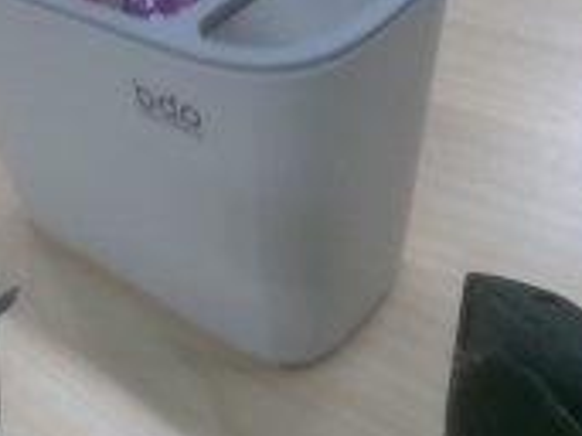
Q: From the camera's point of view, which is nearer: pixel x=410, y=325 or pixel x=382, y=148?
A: pixel x=382, y=148
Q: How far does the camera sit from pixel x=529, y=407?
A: 8.5 cm
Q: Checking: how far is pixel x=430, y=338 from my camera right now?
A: 24.5 cm
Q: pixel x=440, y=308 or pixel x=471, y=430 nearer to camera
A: pixel x=471, y=430
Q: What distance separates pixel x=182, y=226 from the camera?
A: 20.6 cm
